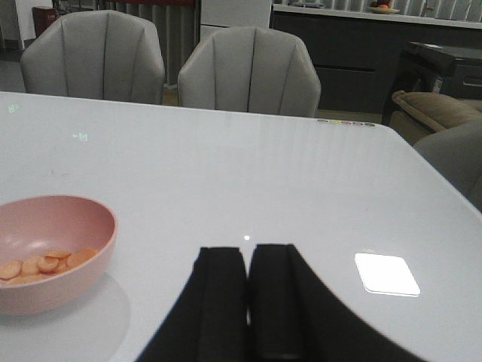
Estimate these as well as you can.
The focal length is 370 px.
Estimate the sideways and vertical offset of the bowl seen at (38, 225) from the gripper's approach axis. Left 0.21 m and down 0.11 m.
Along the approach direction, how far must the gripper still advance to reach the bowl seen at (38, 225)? 0.23 m.
